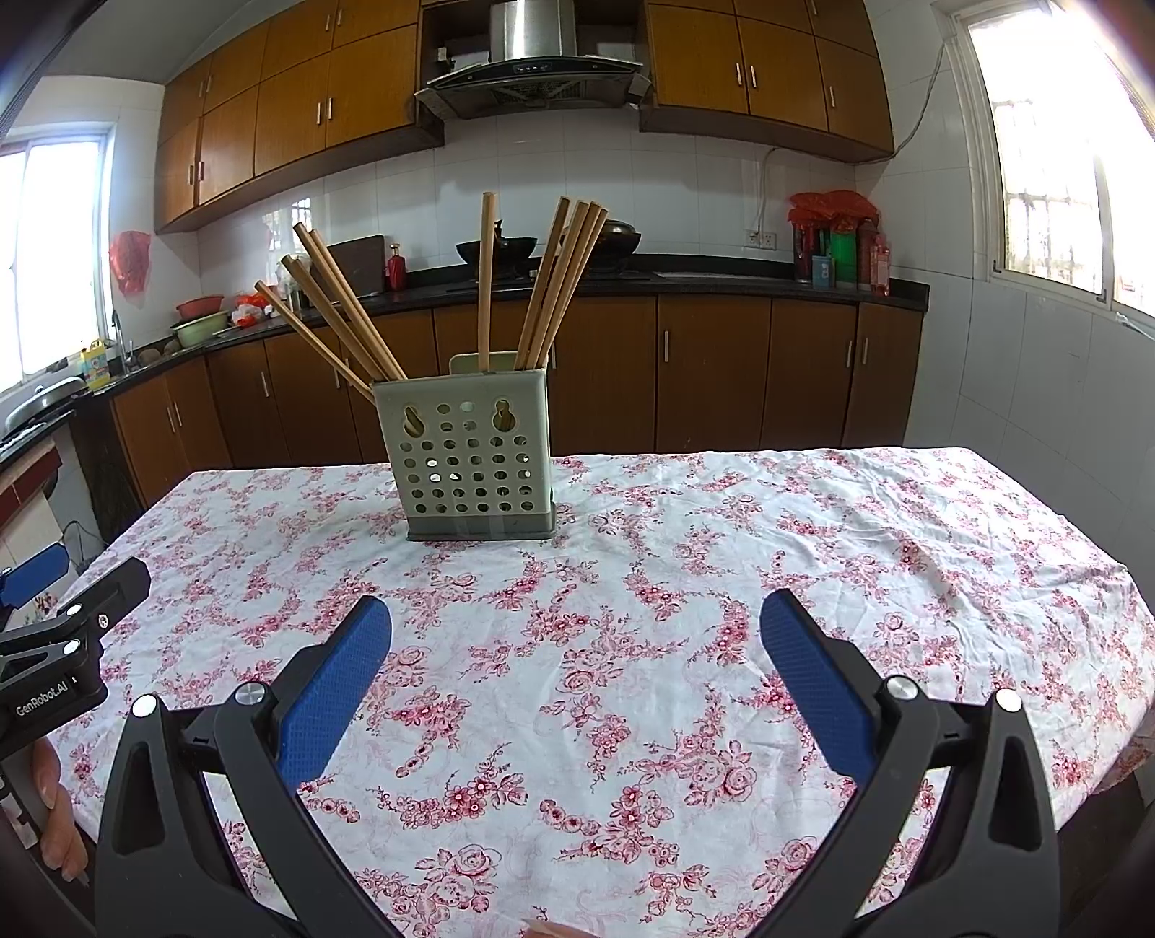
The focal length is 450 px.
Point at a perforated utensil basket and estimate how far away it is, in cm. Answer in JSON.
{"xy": [471, 480], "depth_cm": 33.8}
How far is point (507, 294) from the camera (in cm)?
134.9
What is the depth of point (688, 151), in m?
1.567
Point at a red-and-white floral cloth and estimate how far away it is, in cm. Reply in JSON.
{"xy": [579, 737], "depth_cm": 19.8}
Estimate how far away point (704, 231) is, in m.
1.730
